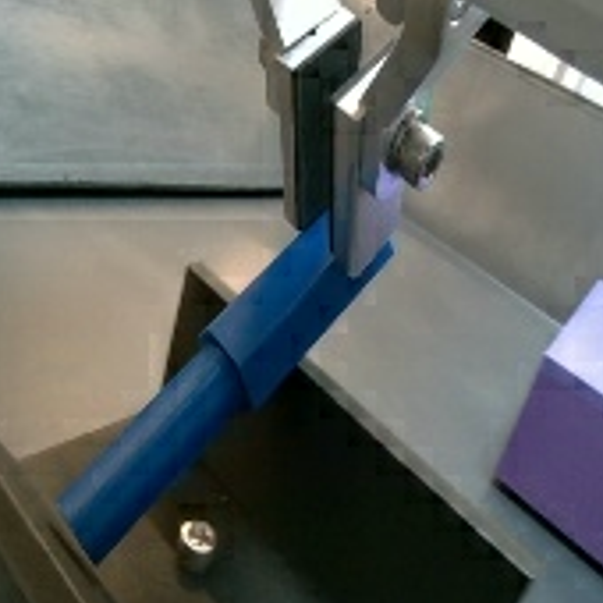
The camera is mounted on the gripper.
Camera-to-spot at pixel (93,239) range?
Around 0.286 m.
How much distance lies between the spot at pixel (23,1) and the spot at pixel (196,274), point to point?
Approximately 0.216 m.
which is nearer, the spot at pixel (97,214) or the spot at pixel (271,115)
The spot at pixel (97,214) is in front.
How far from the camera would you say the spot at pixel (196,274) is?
Somewhere near 0.176 m.
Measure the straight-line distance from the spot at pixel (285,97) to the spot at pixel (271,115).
Around 0.355 m.
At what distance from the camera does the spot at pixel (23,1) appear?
I'd say 0.311 m.
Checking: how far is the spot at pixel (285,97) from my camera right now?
It's 0.133 m away.
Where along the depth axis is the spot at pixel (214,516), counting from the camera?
Around 0.164 m.
